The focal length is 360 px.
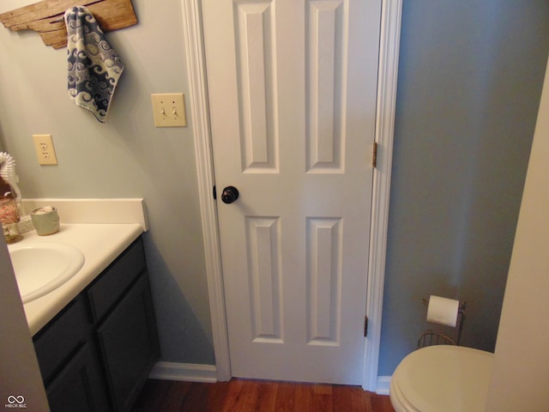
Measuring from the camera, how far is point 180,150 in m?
1.41

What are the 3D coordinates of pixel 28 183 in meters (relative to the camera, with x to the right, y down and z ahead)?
(-1.03, -0.10, 1.51)

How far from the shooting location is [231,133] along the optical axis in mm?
1354

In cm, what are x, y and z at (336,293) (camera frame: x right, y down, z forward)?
(26, 37, 153)

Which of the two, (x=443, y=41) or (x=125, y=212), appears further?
(x=125, y=212)

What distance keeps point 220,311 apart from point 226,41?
1.10 meters

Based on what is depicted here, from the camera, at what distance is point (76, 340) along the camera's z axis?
3.53 ft

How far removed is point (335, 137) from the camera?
133cm

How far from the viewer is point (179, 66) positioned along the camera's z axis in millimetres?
1310

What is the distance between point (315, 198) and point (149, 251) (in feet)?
2.45

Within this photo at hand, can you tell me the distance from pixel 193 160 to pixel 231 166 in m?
0.15

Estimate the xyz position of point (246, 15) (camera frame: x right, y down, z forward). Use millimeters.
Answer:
(-95, -648, 1232)

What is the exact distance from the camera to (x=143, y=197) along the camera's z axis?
1484mm

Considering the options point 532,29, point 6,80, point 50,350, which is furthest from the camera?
point 6,80

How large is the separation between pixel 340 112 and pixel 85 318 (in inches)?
42.6

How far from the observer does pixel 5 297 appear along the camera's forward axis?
0.57m

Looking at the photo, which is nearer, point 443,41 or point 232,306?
point 443,41

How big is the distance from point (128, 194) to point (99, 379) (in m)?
0.69

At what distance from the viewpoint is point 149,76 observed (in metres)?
1.33

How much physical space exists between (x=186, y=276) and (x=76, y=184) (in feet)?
1.95

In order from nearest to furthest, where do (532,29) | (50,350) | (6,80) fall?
(50,350)
(532,29)
(6,80)

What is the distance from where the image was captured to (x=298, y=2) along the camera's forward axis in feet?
3.94

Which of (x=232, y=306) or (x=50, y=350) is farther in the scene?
(x=232, y=306)
